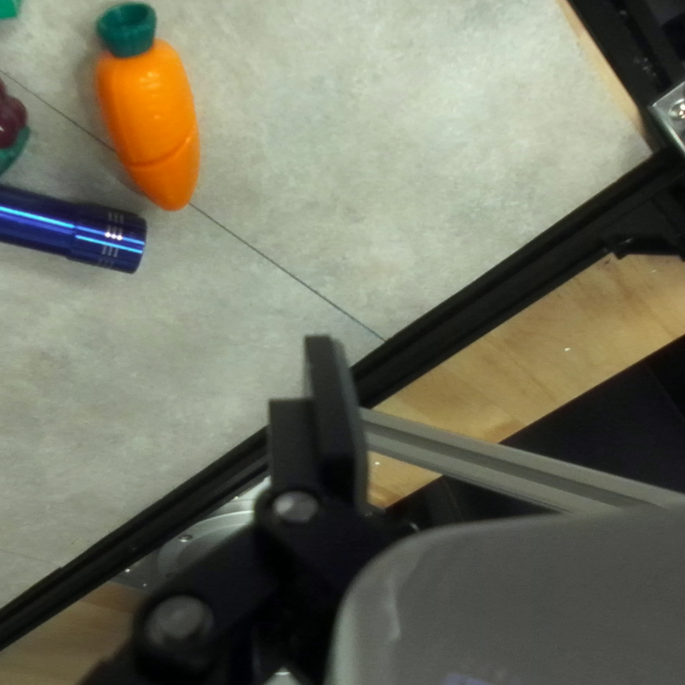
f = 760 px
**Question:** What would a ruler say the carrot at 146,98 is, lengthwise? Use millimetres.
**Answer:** approximately 79 millimetres

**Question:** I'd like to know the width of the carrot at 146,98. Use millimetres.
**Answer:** approximately 33 millimetres

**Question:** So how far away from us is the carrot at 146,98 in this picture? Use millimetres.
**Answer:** approximately 267 millimetres

